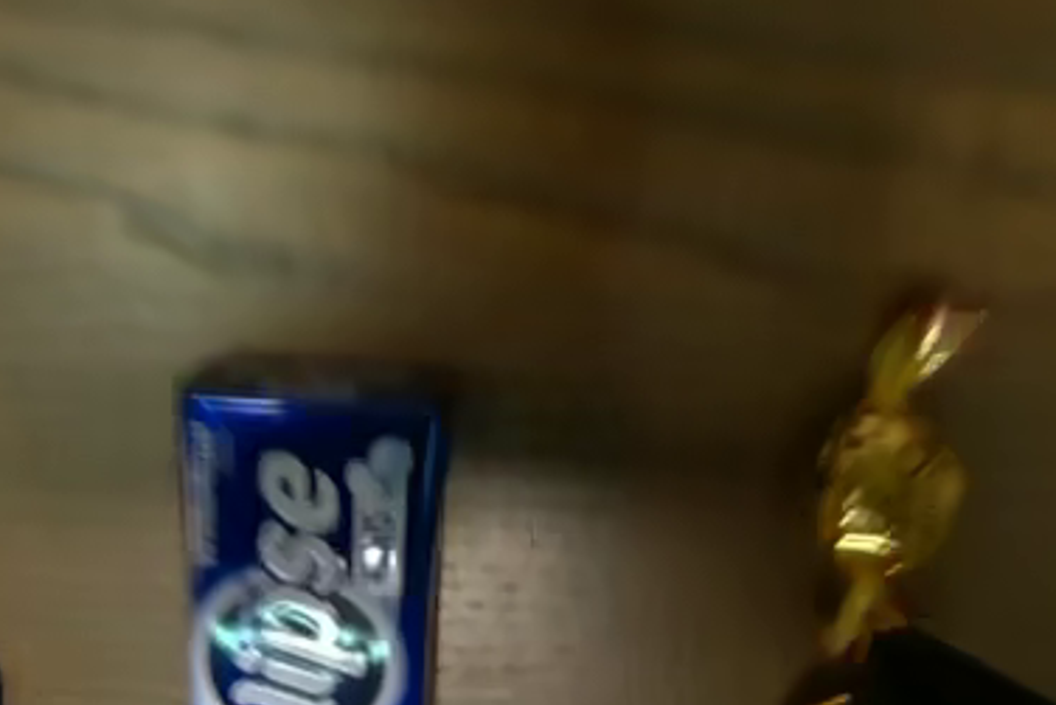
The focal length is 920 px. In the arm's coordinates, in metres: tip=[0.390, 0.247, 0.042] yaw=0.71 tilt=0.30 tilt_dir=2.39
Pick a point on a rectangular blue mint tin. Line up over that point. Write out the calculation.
Rectangular blue mint tin: at (313, 436)
Going straight down, the gripper lands at: (447, 526)
Offset right in the picture ≈ -0.018 m
Offset up in the picture ≈ 0.013 m
Picture right, in the arm's axes = (cos(yaw), sin(yaw)) = (cos(0.71), sin(0.71)) = (0.758, 0.652)
Picture up, in the arm's axes = (-sin(yaw), cos(yaw)) = (-0.652, 0.758)
Move = offset right × picture right + offset up × picture up = -0.018 × (0.758, 0.652) + 0.013 × (-0.652, 0.758) = (-0.022, -0.002) m
New position = tip + move = (0.390, 0.247) + (-0.022, -0.002) = (0.368, 0.245) m
Length of the move = √((-0.022)² + (-0.002)²) = 0.022 m
Lined up to begin with (within 0.02 m)? 0.022 ≥ 0.02, so no
